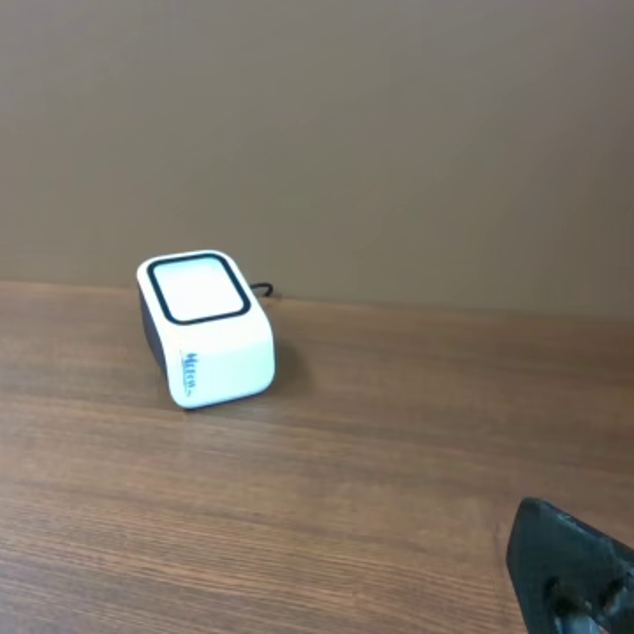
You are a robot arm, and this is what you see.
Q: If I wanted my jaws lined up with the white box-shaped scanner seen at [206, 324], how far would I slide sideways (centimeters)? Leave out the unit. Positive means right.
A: -2.3
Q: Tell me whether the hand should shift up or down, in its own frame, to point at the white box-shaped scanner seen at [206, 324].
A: down
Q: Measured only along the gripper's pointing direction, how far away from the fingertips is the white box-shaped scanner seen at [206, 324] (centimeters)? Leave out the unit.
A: 33.0
